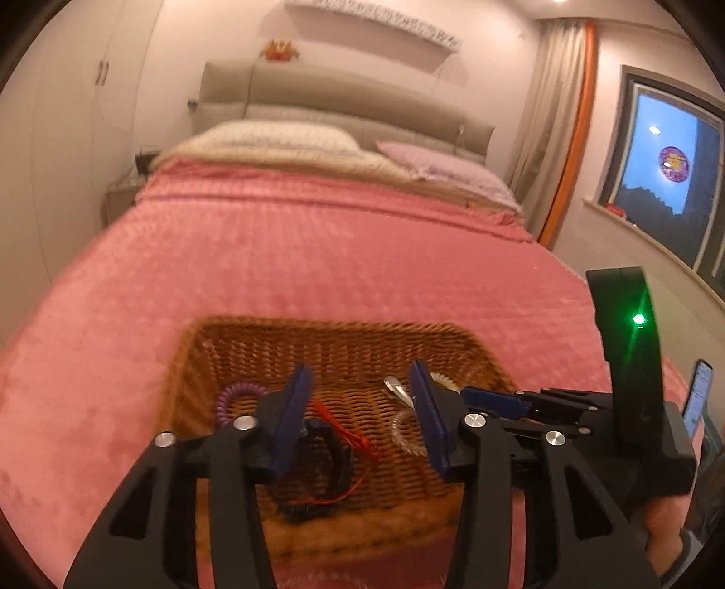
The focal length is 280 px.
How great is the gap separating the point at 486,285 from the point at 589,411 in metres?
0.471

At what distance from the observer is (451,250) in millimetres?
698

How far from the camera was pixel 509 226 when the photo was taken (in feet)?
3.933

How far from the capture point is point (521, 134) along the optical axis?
1.723 metres

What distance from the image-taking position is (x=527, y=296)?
0.575 m

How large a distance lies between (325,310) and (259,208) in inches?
17.56

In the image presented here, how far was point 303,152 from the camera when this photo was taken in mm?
904

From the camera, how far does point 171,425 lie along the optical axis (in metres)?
0.126

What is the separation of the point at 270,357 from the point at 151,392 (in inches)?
4.97

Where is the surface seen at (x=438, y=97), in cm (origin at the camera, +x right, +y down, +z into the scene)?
(52.4, -139.6, 150.1)

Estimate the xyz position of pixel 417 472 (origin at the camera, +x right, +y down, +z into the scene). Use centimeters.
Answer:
(4.4, 13.7, 18.8)

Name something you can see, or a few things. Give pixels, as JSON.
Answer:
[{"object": "window", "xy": [671, 181]}, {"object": "red cord", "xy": [344, 435]}, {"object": "phone", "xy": [697, 399]}]

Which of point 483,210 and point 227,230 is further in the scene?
point 483,210

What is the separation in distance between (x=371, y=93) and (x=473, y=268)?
1289 millimetres

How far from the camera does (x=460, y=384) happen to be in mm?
274

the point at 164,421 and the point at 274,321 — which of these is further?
the point at 274,321

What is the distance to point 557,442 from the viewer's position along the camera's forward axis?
0.066 meters

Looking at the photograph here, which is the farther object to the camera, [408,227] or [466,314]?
[408,227]
